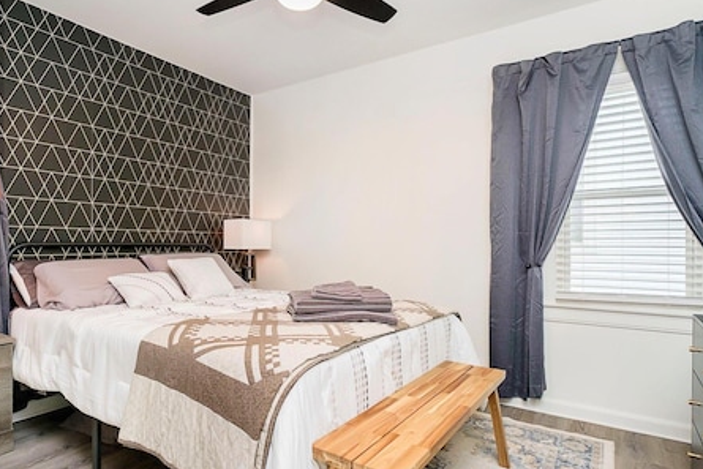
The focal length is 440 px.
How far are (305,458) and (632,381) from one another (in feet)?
8.04

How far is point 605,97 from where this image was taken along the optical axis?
3071 millimetres

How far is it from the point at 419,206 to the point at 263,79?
1.97 m

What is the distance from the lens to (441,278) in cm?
355

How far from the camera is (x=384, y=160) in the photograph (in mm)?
3843

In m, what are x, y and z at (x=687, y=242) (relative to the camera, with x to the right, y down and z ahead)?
(1.97, 0.05, 2.83)

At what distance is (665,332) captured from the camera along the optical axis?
9.37 ft

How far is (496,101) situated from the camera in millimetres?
3303

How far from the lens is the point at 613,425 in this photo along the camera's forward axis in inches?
116

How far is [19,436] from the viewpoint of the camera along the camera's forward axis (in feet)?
7.78

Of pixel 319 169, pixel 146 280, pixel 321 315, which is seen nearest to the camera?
pixel 321 315

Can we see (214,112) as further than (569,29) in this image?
Yes

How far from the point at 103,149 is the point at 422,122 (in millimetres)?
2499

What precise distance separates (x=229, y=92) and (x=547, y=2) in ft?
9.30

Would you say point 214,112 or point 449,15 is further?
point 214,112

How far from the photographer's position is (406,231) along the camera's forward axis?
3.71 meters

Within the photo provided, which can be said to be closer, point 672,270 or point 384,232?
point 672,270

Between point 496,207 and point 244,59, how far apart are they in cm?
239

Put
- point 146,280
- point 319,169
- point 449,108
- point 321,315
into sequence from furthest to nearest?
point 319,169, point 449,108, point 146,280, point 321,315

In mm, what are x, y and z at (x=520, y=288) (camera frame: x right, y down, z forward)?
(1147, 377, 3174)

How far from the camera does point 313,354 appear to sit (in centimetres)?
158

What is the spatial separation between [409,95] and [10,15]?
288cm

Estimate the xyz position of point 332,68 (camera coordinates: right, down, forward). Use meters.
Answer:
(-0.19, -1.49, 4.04)
